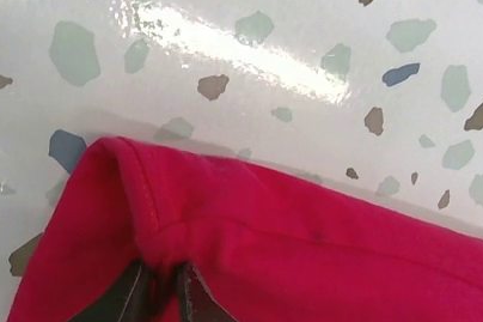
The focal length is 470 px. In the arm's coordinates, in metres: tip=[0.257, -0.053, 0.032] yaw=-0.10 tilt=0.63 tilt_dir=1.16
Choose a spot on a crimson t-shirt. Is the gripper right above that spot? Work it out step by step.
Crimson t-shirt: at (337, 261)
Spot straight below the gripper: (162, 267)
Gap right in the image: about 0.069 m
Gap up in the image: about -0.007 m
Image right, in the arm's axes = (cos(yaw), sin(yaw)) = (cos(-0.10), sin(-0.10)) = (0.995, -0.100)
Image up, in the arm's axes = (-sin(yaw), cos(yaw)) = (0.100, 0.995)
Move = gap right * image right + gap up * image up = 0.069 * (0.995, -0.100) + (-0.007) * (0.100, 0.995) = (0.068, -0.014) m
Goal = tip + move = (0.257, -0.053) + (0.068, -0.014) = (0.325, -0.067) m
Distance to move = sqrt(0.068^2 + (-0.014)^2) = 0.069 m
Lined up (within 0.02 m)? 0.069 >= 0.02, so no
